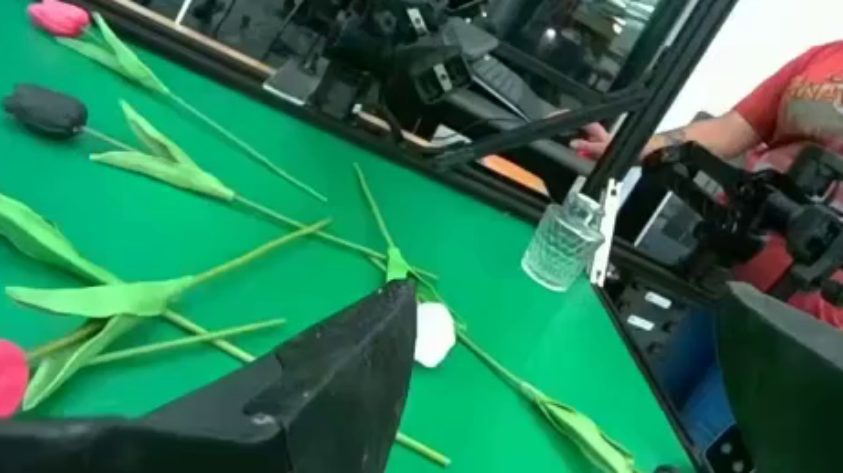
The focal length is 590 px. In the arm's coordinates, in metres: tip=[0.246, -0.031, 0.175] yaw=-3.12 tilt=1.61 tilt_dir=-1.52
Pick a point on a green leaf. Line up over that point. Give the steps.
Green leaf: pixel (143, 298)
Going straight down, the gripper lands: below the picture
Offset right in the picture ≈ -0.130 m
Offset up in the picture ≈ 0.173 m
Picture right, in the arm's axes = (cos(yaw), sin(yaw)) = (cos(-3.12), sin(-3.12)) = (-1.000, -0.022)
Picture up, in the arm's axes = (-sin(yaw), cos(yaw)) = (0.022, -1.000)
Move = offset right × picture right + offset up × picture up = -0.130 × (-1.000, -0.022) + 0.173 × (0.022, -1.000) = (0.134, -0.170) m
Goal = tip + move = (0.246, -0.031) + (0.134, -0.170) = (0.380, -0.201) m
Distance to move = √(0.134² + (-0.170)²) = 0.216 m
Lined up to begin with (within 0.02 m)? 0.216 ≥ 0.02, so no
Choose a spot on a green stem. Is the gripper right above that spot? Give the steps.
Green stem: pixel (260, 251)
Going straight down, the gripper lands: below the picture
Offset right in the picture ≈ -0.115 m
Offset up in the picture ≈ 0.302 m
Picture right, in the arm's axes = (cos(yaw), sin(yaw)) = (cos(-3.12), sin(-3.12)) = (-1.000, -0.022)
Picture up, in the arm's axes = (-sin(yaw), cos(yaw)) = (0.022, -1.000)
Move = offset right × picture right + offset up × picture up = -0.115 × (-1.000, -0.022) + 0.302 × (0.022, -1.000) = (0.122, -0.299) m
Goal = tip + move = (0.246, -0.031) + (0.122, -0.299) = (0.368, -0.330) m
Distance to move = √(0.122² + (-0.299)²) = 0.323 m
Lined up (within 0.02 m)? 0.323 ≥ 0.02, so no
